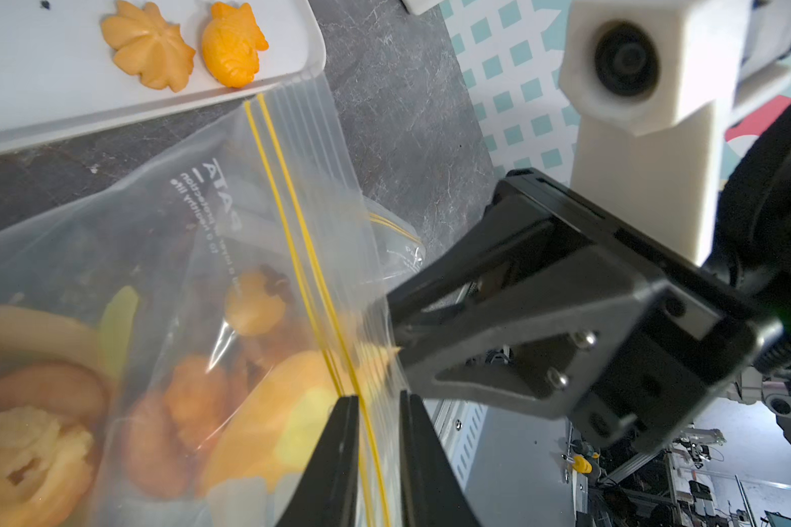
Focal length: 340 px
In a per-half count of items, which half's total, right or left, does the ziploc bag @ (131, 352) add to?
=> left
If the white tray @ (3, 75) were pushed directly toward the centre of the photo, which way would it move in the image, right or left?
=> right
